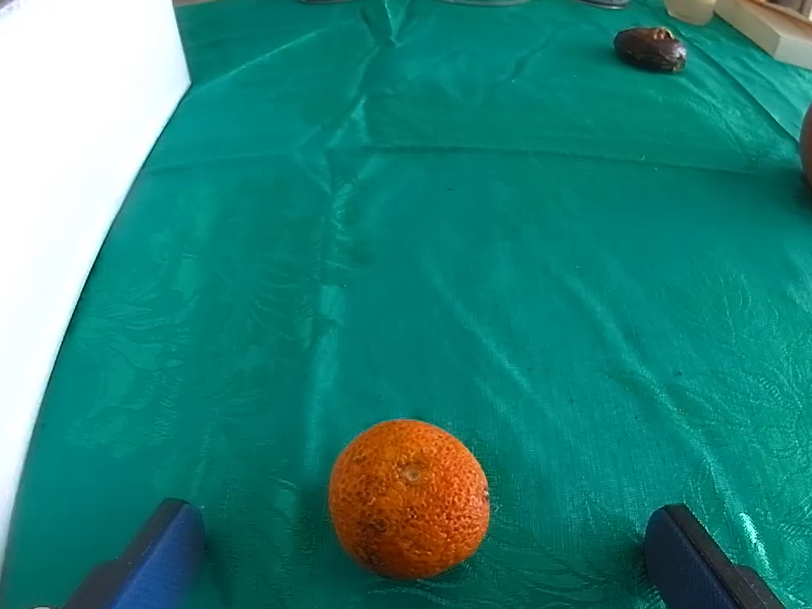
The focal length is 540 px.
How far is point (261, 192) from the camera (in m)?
0.19
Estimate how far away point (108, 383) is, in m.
0.14
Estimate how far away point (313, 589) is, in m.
0.10
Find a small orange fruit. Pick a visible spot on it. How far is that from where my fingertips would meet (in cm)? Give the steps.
Where the fingertips would meet: at (419, 497), depth: about 13.1 cm
Small orange fruit: at (409, 493), depth: about 9.5 cm
Forward = object depth - fingertip depth = 9.5 - 13.1 = -3.6 cm
Right of the fingertips: about -0.2 cm
Down from the fingertips: about -1.0 cm
Total distance = sqrt(forward^2 + right^2 + down^2) = sqrt((-3.6)^2 + (-0.2)^2 + (-1.0)^2) = 3.7 cm
